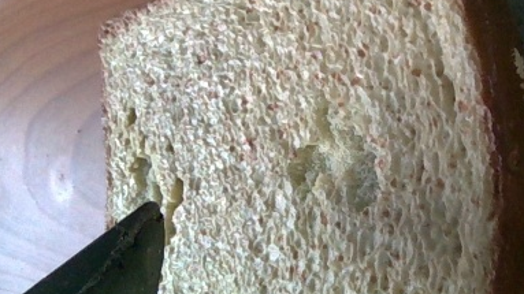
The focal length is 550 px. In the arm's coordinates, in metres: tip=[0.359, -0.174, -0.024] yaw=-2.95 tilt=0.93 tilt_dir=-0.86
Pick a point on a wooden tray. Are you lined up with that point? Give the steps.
Wooden tray: at (6, 153)
Spot straight below the gripper: (387, 220)
Gap right in the image ≈ -0.223 m
Gap up in the image ≈ 0.031 m
Image right, in the arm's axes = (cos(yaw), sin(yaw)) = (cos(-2.95), sin(-2.95)) = (-0.982, -0.190)
Image up, in the arm's axes = (-sin(yaw), cos(yaw)) = (0.190, -0.982)
Move = gap right · image right + gap up · image up = -0.223 · (-0.982, -0.190) + 0.031 · (0.190, -0.982) = (0.225, 0.012) m
New position = tip + move = (0.359, -0.174) + (0.225, 0.012) = (0.584, -0.162) m
Distance to move = √(0.225² + 0.012²) = 0.225 m
Lined up (within 0.02 m)? 0.225 ≥ 0.02, so no
